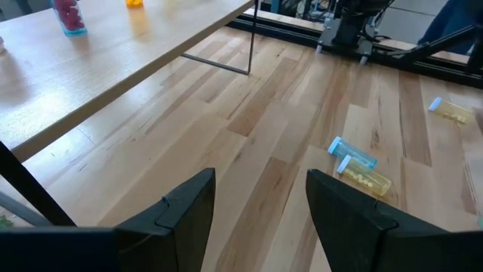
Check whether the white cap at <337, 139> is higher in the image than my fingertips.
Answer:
Yes.
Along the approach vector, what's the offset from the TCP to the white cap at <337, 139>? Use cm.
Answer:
23.3 cm ahead.
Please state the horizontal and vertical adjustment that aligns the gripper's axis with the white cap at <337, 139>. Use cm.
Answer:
You'd move 12.5 cm right and 6.6 cm down.
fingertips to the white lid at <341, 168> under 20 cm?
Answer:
no
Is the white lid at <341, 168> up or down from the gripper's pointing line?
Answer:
Move down.
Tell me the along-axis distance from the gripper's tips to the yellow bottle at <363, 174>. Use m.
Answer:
0.194 m forward.
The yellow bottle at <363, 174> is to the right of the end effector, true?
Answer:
yes
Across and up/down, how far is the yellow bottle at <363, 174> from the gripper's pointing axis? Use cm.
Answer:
Shift 15.0 cm right and 10.2 cm down.
